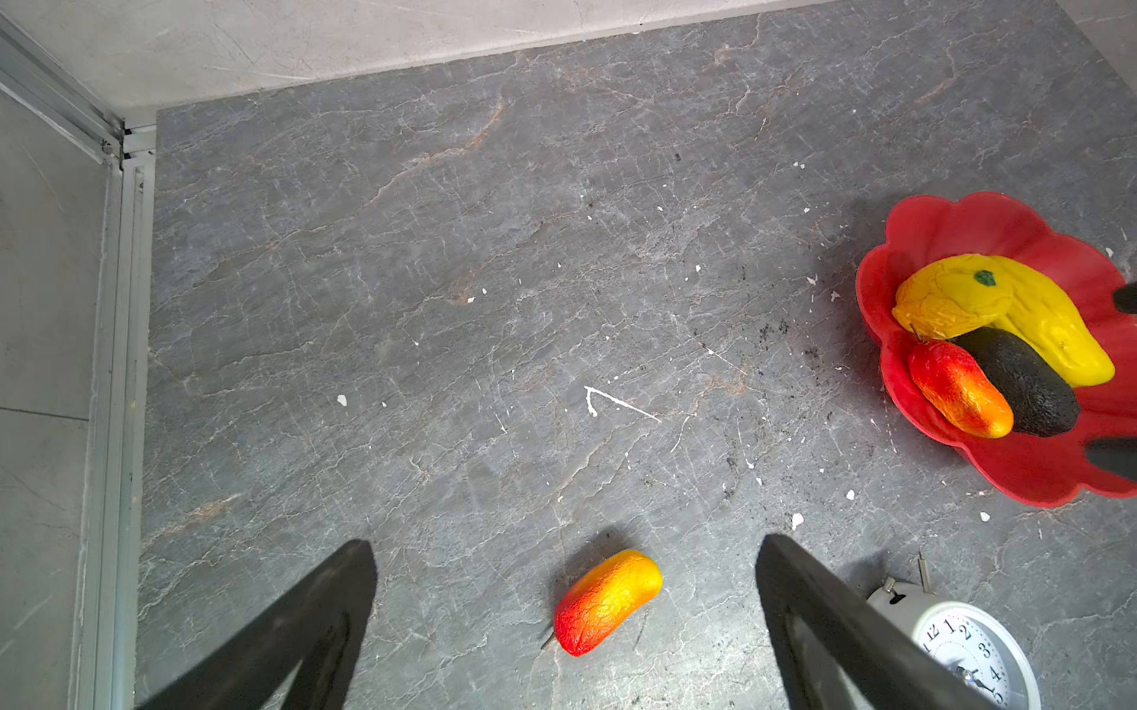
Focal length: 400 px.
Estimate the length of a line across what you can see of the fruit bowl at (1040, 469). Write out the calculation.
Actual size: about 25.5 cm
Edge pixels: (996, 193), (996, 487)
Size in pixels = 487 - 193 = 294 px
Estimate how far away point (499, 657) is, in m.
0.282
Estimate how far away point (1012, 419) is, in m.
0.331
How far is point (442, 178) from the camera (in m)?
0.402
